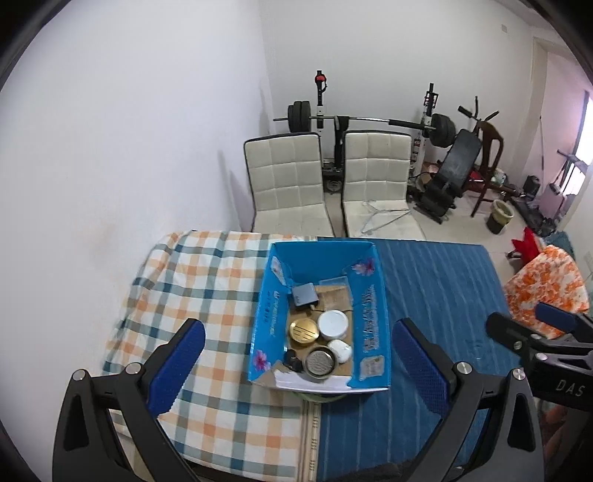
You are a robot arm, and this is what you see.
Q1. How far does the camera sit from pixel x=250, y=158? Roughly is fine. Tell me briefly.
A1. Estimated at 1080 mm.

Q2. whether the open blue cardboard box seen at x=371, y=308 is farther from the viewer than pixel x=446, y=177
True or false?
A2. false

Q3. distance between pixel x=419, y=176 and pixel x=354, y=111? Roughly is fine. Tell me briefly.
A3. roughly 893 mm

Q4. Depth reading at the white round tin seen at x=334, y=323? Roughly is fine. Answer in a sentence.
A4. The white round tin seen at x=334, y=323 sits about 482 mm away.

